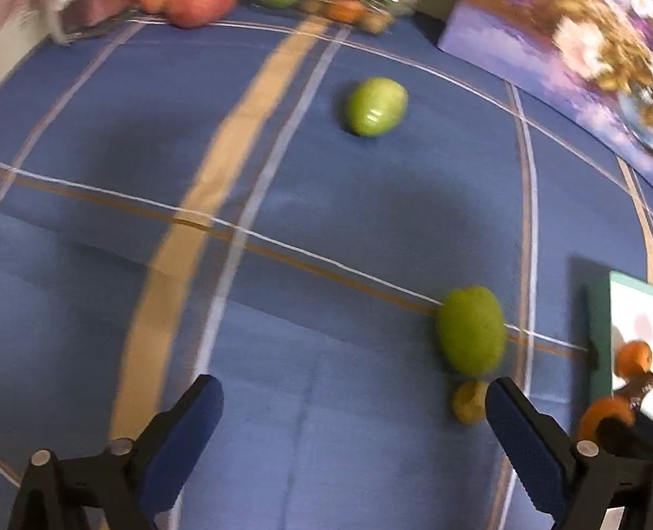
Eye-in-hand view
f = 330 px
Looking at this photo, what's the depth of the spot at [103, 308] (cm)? 15.5cm
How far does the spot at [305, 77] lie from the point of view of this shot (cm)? 23.6cm
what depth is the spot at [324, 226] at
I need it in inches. 7.6in
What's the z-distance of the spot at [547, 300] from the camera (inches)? 7.8in
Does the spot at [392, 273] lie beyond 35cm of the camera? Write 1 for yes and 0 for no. 0
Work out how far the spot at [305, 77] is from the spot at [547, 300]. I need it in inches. 10.0in
